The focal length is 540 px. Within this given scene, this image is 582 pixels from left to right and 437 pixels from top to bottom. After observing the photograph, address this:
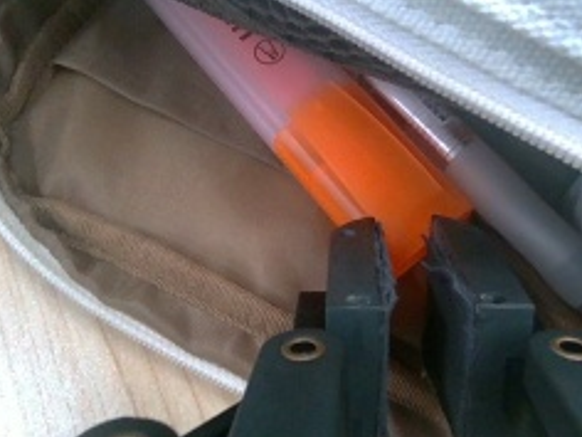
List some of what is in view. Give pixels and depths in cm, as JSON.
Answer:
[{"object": "orange highlighter", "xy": [351, 164], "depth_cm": 9.8}, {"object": "frosted grey pen", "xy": [524, 225], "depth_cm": 9.0}]

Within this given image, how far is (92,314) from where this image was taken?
5.12 inches

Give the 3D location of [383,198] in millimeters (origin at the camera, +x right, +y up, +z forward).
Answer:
(17, 4, 97)

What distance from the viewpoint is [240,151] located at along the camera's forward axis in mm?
134

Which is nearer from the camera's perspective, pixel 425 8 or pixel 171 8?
pixel 425 8

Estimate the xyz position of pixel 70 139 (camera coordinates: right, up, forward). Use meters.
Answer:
(-0.053, 0.019, 0.138)

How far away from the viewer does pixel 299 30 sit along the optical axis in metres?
0.08

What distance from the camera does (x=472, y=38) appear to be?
7.0 cm

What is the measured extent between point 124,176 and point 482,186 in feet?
0.28

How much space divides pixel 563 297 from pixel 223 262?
0.07 m

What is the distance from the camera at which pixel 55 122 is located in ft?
0.46

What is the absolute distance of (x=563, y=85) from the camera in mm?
66

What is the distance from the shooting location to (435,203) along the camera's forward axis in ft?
0.31

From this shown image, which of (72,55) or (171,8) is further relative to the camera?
(72,55)

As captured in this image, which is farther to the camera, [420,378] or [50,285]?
[50,285]

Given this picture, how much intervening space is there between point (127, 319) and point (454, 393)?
7.5cm

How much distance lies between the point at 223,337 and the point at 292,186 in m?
0.04

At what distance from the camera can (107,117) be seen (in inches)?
5.51
